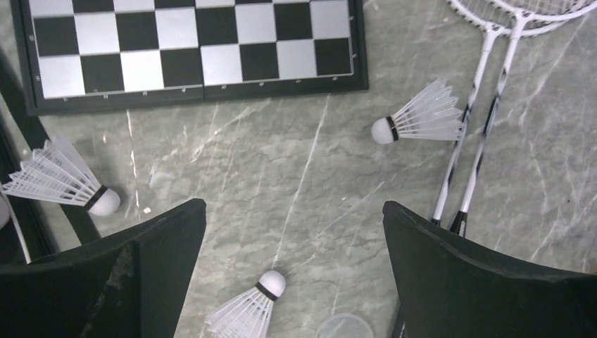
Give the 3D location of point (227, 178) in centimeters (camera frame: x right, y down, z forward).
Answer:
(-7.8, 1.1, 31.3)

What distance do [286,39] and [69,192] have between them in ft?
0.81

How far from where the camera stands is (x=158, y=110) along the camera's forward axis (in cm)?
30.3

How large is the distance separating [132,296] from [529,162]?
39.8 centimetres

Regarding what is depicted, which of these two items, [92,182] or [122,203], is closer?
[92,182]

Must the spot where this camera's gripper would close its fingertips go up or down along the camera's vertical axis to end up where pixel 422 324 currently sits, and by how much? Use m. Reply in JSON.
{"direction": "down", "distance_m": 0.032}

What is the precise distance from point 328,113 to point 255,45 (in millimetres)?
98

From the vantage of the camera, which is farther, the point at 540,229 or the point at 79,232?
the point at 540,229

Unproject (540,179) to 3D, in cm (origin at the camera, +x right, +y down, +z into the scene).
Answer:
(26.8, 1.3, 34.3)

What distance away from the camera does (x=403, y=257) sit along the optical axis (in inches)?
4.61

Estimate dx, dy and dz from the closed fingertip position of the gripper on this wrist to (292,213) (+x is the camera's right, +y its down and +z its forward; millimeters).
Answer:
(-6, 29, 171)

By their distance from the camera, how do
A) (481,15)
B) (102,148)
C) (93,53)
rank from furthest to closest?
1. (481,15)
2. (102,148)
3. (93,53)

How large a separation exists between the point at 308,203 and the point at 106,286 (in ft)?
0.83

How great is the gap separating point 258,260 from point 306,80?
190mm

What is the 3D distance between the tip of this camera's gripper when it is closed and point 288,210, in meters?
0.17

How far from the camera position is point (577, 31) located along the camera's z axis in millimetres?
337

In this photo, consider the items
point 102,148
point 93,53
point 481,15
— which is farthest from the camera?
point 481,15

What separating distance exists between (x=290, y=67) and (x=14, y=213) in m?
0.29

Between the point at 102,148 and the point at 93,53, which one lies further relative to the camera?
the point at 102,148

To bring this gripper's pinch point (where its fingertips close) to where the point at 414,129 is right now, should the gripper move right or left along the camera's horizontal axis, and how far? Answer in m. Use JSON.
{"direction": "right", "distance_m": 0.113}

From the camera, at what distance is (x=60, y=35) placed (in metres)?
0.27

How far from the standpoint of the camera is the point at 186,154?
308mm

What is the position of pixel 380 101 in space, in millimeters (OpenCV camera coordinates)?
(81, -70, 322)

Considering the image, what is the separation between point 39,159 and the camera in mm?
270

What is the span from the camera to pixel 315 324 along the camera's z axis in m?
0.33

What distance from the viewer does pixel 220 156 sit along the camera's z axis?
1.020 feet

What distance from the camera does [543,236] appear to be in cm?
34.7
